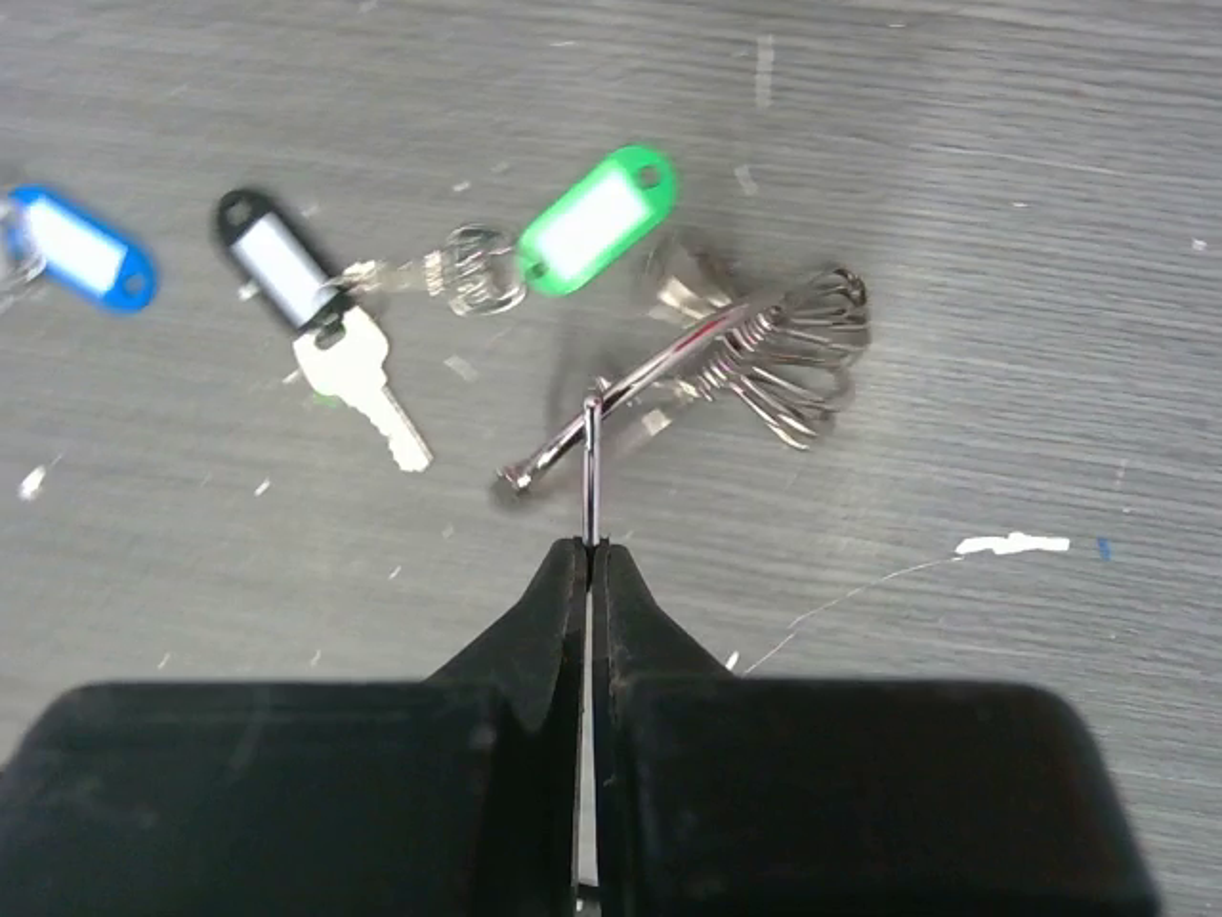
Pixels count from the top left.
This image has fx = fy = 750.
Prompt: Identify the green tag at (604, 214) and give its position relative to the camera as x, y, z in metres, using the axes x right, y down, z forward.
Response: 0.001, -0.068, 0.203

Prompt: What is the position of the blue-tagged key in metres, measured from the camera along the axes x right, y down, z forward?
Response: -0.151, -0.063, 0.218

